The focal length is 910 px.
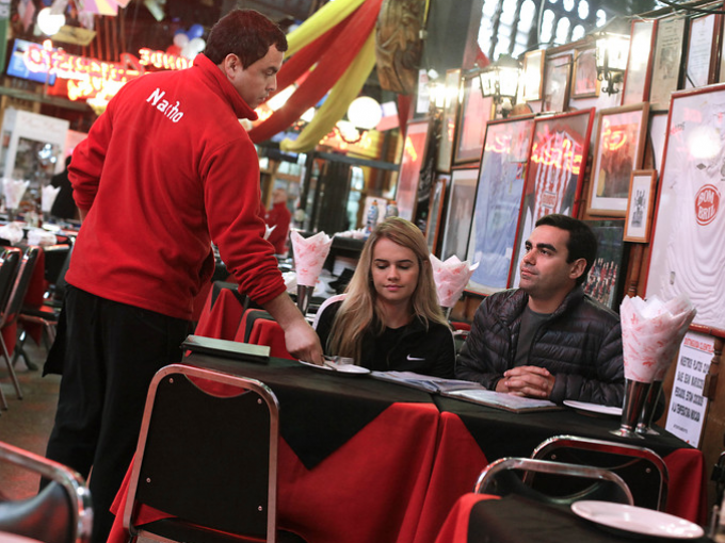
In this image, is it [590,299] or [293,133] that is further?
[293,133]

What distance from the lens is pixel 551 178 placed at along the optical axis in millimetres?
5571

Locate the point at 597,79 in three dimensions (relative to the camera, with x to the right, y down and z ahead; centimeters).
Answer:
(132, -108, 515)

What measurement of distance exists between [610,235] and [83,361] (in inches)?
119

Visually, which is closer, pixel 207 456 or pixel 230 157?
pixel 207 456

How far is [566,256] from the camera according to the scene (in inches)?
130

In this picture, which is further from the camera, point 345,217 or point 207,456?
point 345,217

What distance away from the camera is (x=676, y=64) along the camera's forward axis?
443 centimetres

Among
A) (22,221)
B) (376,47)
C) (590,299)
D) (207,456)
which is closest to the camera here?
(207,456)

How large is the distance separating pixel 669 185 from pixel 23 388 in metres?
4.20

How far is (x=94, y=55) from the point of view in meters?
17.6

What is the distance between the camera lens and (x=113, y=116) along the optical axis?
109 inches

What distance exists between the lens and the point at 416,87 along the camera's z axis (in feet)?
28.6

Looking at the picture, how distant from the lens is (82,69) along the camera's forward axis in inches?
586

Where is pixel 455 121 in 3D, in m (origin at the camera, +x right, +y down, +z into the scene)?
(0.77, -1.24, 7.55)

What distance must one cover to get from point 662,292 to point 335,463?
97.2 inches

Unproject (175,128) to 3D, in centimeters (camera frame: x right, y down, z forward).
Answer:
(-53, -41, 258)

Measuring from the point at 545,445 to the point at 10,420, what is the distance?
3.79 metres

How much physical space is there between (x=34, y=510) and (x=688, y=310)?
1.72 m

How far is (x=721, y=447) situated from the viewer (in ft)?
12.5

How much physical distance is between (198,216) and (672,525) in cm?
160

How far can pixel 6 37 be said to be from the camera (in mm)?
15834

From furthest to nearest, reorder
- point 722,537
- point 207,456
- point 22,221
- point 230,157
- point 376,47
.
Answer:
point 22,221, point 376,47, point 230,157, point 207,456, point 722,537
